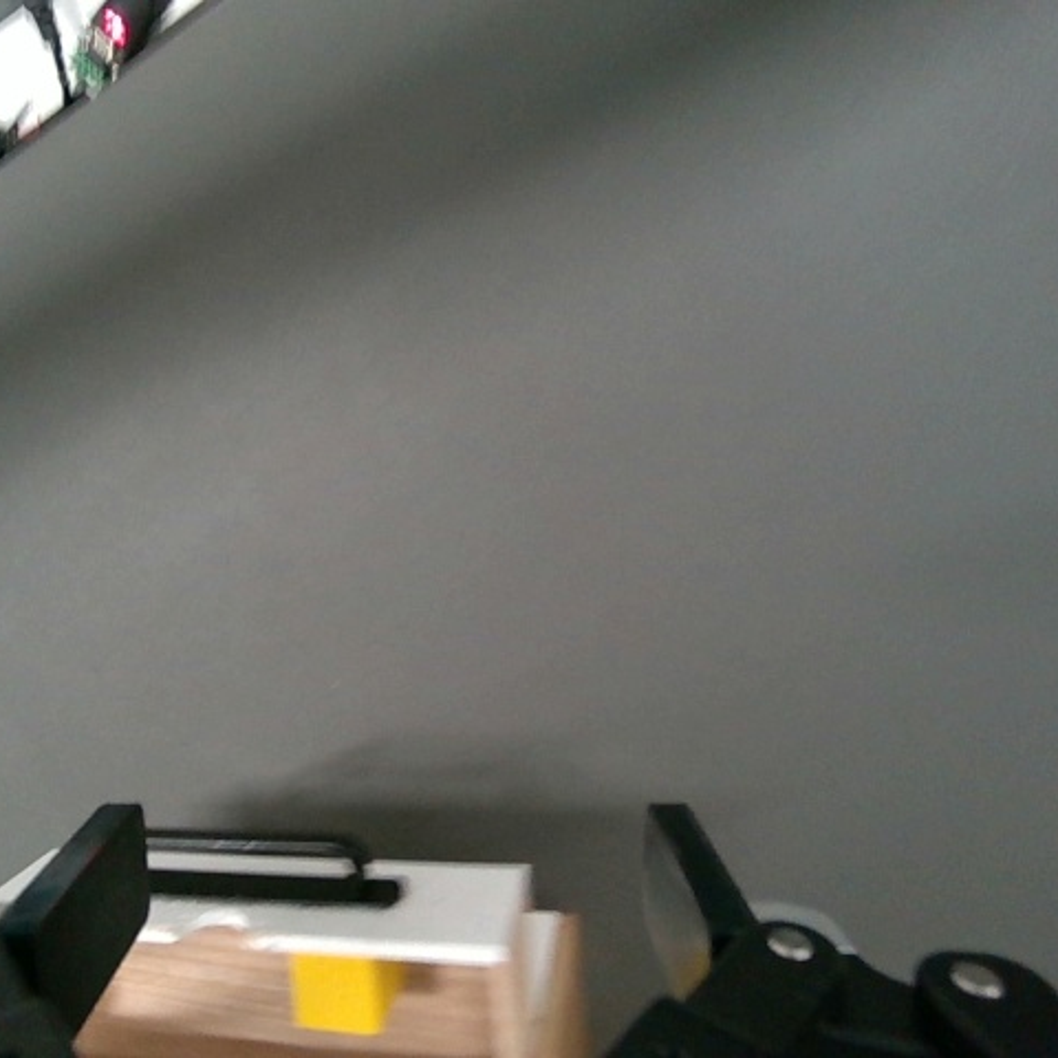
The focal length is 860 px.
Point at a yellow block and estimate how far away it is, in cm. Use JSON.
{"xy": [344, 992], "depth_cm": 47.2}
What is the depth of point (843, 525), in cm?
52.1
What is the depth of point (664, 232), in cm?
51.7
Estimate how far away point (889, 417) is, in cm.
50.6
